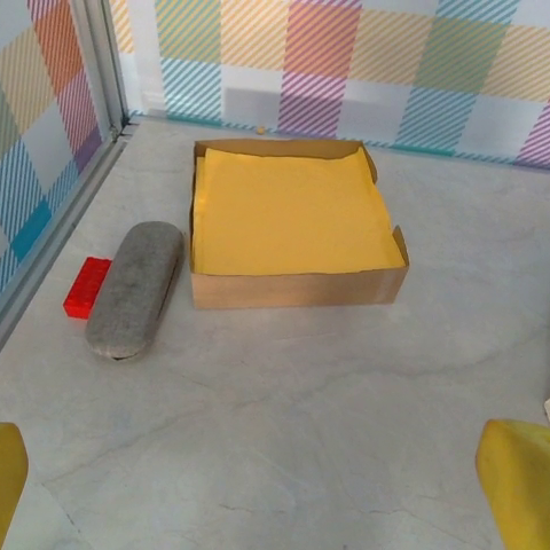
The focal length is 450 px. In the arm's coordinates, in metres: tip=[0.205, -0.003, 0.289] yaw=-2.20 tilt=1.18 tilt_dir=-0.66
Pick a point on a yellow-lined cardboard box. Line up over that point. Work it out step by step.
Yellow-lined cardboard box: at (376, 285)
Spot straight below the gripper: below the picture
Gap right in the picture ≈ 0.138 m
Gap up in the picture ≈ 0.247 m
Picture right, in the arm's axes = (cos(yaw), sin(yaw)) = (cos(-2.20), sin(-2.20)) = (-0.589, -0.808)
Picture up, in the arm's axes = (-sin(yaw), cos(yaw)) = (0.808, -0.589)
Move = gap right × picture right + gap up × picture up = 0.138 × (-0.589, -0.808) + 0.247 × (0.808, -0.589) = (0.118, -0.257) m
Target = tip + move = (0.205, -0.003) + (0.118, -0.257) = (0.323, -0.260) m
Distance to move = √(0.118² + (-0.257)²) = 0.283 m
Lined up before the move (within 0.02 m)? 0.283 ≥ 0.02, so no
